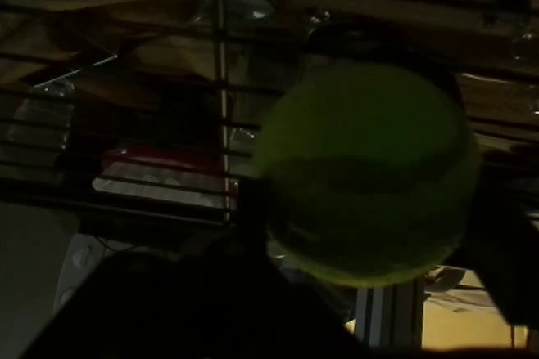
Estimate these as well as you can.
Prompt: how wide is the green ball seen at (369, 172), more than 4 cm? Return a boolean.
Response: True

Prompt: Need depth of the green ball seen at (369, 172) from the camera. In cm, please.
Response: 15

